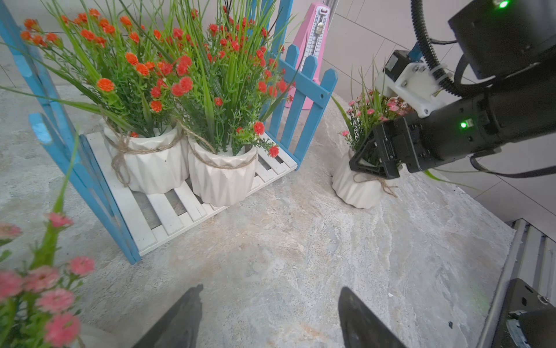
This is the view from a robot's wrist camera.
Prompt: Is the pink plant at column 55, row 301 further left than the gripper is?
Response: Yes.

